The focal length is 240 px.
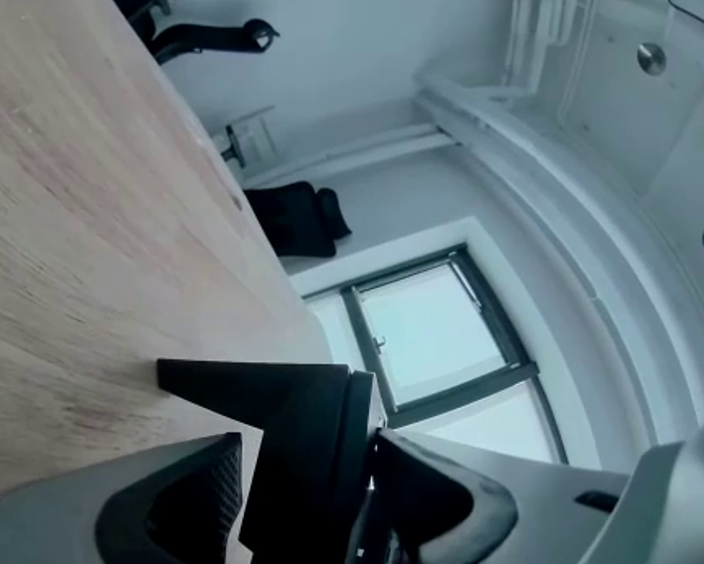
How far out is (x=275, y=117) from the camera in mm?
1620

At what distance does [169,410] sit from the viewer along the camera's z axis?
0.092m

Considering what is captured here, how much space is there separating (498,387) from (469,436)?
31.8 centimetres

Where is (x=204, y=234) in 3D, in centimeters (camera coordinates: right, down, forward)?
(-13.4, -4.7, 20.0)

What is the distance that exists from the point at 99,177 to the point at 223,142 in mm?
1571

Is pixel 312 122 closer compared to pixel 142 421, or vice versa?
pixel 142 421

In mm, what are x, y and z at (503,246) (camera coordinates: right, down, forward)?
(910, -226, 1426)

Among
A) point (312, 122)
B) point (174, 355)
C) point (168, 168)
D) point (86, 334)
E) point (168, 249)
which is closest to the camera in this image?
point (86, 334)

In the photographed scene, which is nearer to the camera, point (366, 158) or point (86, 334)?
point (86, 334)

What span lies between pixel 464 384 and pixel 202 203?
4.838 feet

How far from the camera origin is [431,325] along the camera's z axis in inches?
61.48

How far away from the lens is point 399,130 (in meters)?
1.758

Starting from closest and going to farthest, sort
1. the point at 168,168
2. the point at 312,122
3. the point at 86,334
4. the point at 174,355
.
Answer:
the point at 86,334 < the point at 174,355 < the point at 168,168 < the point at 312,122

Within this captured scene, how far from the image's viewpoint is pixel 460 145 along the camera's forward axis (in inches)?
67.96

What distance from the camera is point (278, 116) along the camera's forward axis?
1623 mm

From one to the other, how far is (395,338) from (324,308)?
52.3 cm

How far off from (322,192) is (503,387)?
154.9 centimetres

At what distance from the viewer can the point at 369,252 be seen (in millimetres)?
1524

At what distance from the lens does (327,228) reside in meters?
1.488

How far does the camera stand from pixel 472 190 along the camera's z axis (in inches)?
66.05

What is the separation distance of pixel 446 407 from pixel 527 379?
20.47 inches

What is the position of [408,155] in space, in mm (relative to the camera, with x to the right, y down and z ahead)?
(485, -1037, 1962)

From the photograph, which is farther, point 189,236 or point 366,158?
point 366,158
